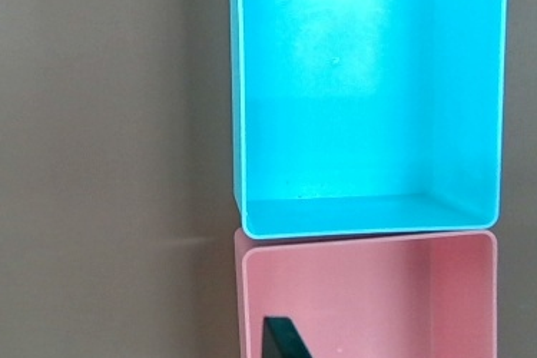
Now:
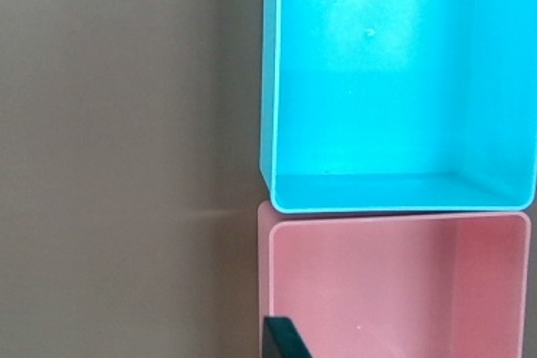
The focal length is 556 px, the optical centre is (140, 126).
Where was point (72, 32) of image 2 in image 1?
[46, 67]
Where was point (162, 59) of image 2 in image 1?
[134, 91]
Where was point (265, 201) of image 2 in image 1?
[239, 227]
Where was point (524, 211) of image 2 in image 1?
[490, 229]
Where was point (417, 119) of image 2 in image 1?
[385, 142]
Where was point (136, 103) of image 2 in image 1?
[111, 135]
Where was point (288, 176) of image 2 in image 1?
[260, 202]
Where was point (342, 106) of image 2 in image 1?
[312, 132]
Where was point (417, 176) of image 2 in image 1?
[387, 198]
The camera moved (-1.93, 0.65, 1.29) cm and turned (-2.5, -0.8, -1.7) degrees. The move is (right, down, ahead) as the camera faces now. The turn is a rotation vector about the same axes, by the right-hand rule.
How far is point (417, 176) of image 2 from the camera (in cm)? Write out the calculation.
Match in image 1: (387, 198)
Lens distortion: small
With the camera's turn undone = (387, 198) rotated by (2.5, 0.8, 1.7) degrees = (393, 181)
Shift in x = 393 − 417 = -24 px
Pixels from centre = 393 − 140 = 253 px
Depth = (focal length × move right − pixels from centre × move ahead) / shift = (556 × (-1.93) − 253 × 1.29) / (-24) = (-1073.08 − 326.37) / (-24) = -1399.45 / (-24) = 58.3 cm
